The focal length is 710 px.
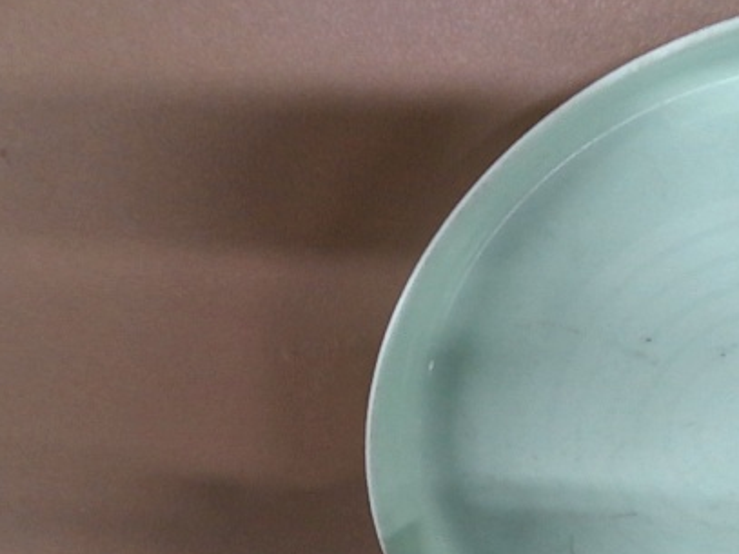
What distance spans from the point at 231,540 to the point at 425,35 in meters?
0.129

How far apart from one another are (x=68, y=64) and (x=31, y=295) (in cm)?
5.1

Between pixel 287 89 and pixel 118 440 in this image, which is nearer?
pixel 287 89

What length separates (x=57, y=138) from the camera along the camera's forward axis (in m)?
0.151

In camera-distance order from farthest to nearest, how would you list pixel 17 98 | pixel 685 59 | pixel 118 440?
pixel 118 440, pixel 17 98, pixel 685 59

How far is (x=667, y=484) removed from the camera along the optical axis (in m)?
0.161

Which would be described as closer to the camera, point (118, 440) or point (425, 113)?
point (425, 113)

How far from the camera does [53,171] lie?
0.154 m

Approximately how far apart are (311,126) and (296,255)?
0.089 ft

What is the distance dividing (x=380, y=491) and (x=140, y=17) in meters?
0.110

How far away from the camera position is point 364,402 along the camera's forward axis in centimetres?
16.3

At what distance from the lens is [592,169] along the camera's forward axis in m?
0.140

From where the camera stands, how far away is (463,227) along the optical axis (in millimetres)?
143

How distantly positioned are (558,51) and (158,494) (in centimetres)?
13.8

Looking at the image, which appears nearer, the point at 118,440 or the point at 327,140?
the point at 327,140

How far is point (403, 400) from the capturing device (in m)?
0.157

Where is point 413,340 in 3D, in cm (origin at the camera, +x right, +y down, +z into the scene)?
(1.0, 1.4, 15.1)

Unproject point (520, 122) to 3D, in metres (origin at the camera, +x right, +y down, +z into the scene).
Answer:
(0.030, -0.030, 0.141)

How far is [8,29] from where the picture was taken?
146 mm

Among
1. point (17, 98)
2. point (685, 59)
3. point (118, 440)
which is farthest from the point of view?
point (118, 440)

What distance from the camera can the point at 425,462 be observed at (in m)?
0.164

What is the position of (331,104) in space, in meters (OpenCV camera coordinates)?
(-0.007, -0.034, 0.143)

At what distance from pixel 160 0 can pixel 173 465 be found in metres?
0.104
